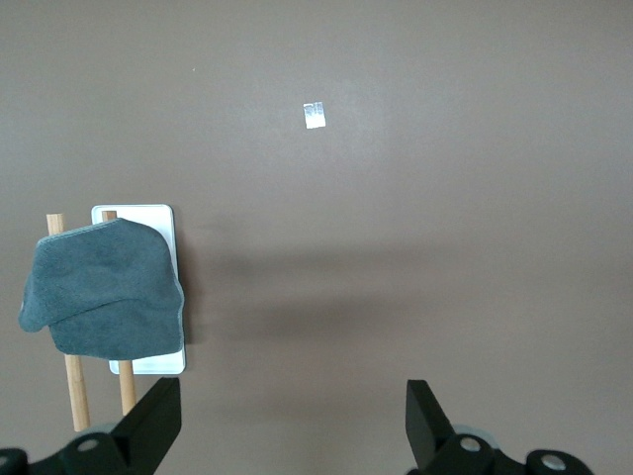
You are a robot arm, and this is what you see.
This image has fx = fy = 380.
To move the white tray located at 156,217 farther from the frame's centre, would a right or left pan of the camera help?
right
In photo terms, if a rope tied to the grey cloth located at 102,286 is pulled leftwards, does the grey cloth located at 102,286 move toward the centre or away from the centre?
away from the centre
